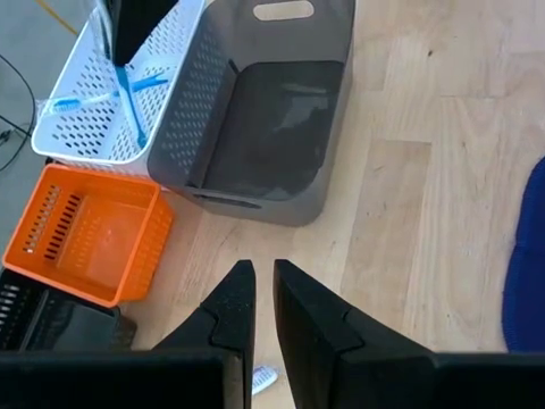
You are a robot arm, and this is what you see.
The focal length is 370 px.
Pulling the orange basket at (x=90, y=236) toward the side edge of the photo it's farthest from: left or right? right
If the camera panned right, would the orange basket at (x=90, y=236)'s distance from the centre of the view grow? yes
